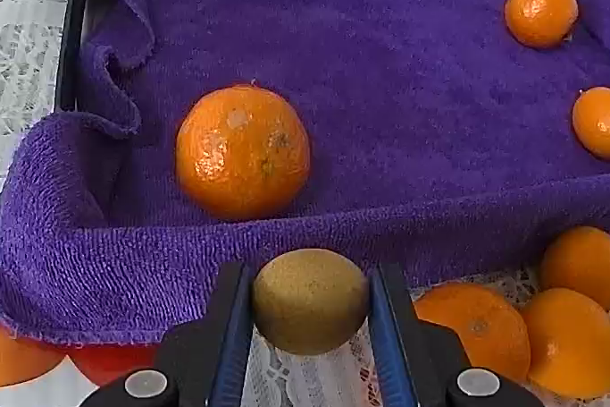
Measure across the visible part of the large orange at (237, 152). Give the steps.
True span ≈ 4.1 cm
Endpoints: (175, 152), (309, 152)
Apparent span = 309 − 175 = 134 px
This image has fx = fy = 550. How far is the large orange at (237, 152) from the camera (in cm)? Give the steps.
Distance from the camera = focal length × true span / apparent span = 550 × 4.1 / 134 = 16.8 cm
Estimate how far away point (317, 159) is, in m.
0.207
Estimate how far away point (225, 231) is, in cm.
13.5
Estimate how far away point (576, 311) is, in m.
0.148
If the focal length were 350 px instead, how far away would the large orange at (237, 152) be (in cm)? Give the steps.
Distance from the camera = focal length × true span / apparent span = 350 × 4.1 / 134 = 10.7 cm
